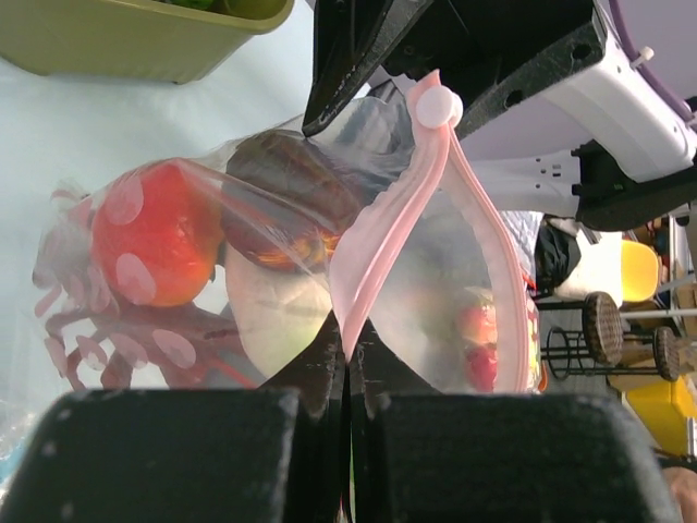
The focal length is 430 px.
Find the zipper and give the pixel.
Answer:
(370, 245)

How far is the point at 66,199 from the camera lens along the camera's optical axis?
41.8 cm

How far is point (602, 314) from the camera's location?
172.6cm

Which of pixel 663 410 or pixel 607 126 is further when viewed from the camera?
pixel 663 410

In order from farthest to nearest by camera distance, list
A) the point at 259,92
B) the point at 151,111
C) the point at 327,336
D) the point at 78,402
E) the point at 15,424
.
the point at 259,92, the point at 151,111, the point at 15,424, the point at 327,336, the point at 78,402

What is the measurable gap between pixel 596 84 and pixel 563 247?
5.614 feet

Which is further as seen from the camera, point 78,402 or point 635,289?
point 635,289

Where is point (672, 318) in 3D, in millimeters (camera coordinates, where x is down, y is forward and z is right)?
(377, 2485, 1895)

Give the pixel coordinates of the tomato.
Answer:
(154, 233)

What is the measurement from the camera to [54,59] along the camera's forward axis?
0.387 meters

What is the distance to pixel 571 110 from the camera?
36.3 centimetres

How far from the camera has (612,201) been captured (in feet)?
1.418

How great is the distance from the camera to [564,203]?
46.5cm

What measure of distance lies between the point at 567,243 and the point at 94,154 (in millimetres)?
1871

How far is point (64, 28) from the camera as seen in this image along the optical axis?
33.8 centimetres

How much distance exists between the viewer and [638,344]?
8.204ft

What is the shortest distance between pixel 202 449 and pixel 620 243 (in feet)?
7.383

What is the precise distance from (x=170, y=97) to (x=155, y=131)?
4.9cm

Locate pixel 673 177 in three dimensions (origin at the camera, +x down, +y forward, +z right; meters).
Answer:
(-0.070, 0.388, 0.295)
